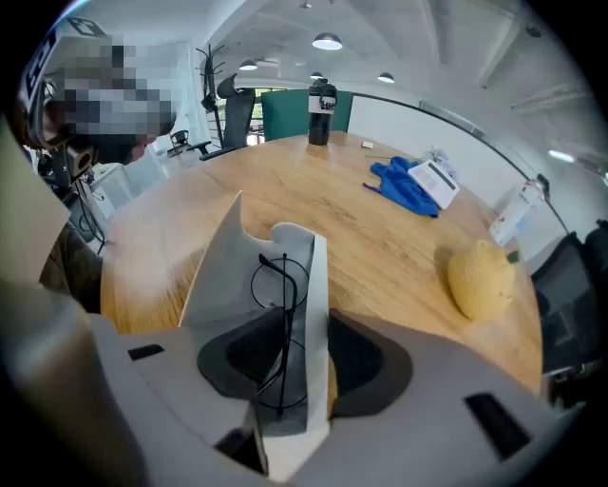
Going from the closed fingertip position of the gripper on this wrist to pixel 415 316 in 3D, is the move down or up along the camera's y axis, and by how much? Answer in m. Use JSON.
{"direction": "down", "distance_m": 0.022}

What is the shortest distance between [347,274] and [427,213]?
0.209 meters

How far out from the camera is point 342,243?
0.166m

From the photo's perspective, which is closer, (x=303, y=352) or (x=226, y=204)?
(x=303, y=352)

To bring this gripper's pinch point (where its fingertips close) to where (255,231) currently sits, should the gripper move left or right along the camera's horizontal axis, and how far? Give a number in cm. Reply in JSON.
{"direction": "left", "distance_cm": 5.4}

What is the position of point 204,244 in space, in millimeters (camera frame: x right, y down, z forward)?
(-121, 5, 154)

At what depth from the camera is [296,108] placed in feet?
2.362

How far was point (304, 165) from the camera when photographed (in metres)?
0.308

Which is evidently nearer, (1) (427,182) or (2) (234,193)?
(2) (234,193)

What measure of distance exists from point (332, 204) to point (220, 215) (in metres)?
0.167

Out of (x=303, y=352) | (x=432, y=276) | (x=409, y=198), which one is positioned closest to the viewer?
(x=303, y=352)

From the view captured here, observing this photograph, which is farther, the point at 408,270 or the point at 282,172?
the point at 282,172

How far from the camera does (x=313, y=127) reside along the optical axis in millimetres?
394

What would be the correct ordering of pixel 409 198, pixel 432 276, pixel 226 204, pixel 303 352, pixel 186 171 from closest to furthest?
pixel 303 352
pixel 432 276
pixel 226 204
pixel 409 198
pixel 186 171

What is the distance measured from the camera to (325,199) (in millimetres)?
222

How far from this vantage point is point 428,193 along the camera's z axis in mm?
238

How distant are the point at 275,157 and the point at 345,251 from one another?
0.315 meters

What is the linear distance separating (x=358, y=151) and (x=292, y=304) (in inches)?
19.63

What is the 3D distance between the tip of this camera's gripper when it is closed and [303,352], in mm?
47

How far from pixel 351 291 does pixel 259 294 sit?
8.9 cm

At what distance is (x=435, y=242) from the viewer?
17.7 cm

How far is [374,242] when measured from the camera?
0.170 meters

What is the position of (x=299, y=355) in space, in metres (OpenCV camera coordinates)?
(-0.004, 0.102, 0.108)

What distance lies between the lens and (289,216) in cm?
19.2

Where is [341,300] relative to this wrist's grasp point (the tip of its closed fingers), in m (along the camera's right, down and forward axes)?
(0.041, 0.001, 0.017)

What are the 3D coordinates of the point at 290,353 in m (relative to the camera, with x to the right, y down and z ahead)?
(-0.013, 0.101, 0.110)

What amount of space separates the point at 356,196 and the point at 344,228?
88 millimetres
